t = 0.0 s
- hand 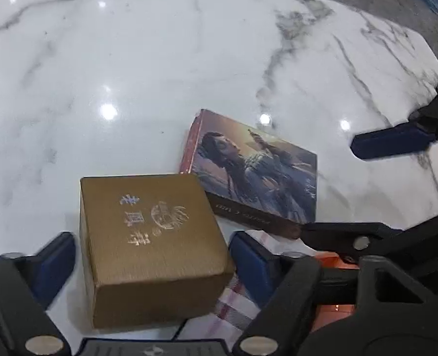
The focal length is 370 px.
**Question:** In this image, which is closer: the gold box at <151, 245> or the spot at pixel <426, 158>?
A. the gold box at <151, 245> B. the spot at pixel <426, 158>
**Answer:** A.

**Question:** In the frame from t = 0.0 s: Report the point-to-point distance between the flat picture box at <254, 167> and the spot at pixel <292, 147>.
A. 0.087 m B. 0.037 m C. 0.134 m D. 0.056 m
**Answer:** B.

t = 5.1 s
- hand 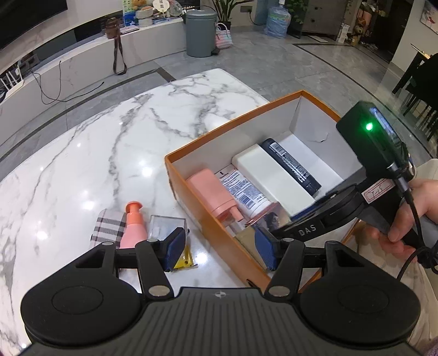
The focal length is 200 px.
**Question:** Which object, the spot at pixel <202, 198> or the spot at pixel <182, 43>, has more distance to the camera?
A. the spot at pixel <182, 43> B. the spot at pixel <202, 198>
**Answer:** A.

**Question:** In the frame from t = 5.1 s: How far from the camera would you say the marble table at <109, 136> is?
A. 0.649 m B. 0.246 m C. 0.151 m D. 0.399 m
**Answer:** D.

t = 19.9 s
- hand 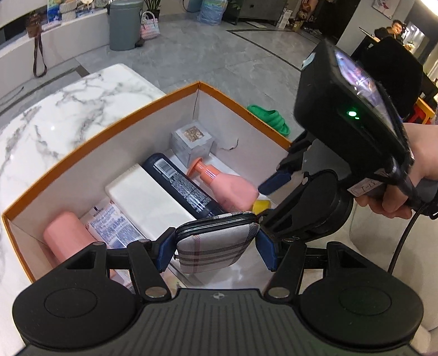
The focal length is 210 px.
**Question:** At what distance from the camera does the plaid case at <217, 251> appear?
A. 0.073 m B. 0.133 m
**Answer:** B.

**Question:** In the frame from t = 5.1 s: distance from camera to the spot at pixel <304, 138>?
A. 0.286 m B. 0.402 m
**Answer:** B.

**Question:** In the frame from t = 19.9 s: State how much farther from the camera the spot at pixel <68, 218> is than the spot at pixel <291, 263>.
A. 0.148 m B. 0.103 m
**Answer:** B.

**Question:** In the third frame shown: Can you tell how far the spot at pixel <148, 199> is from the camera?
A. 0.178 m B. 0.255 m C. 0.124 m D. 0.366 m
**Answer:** B.

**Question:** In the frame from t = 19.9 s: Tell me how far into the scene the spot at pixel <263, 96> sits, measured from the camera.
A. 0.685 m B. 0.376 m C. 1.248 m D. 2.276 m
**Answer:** C.

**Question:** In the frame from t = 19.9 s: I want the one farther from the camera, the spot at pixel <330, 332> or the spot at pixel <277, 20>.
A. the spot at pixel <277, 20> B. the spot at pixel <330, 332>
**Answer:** A.

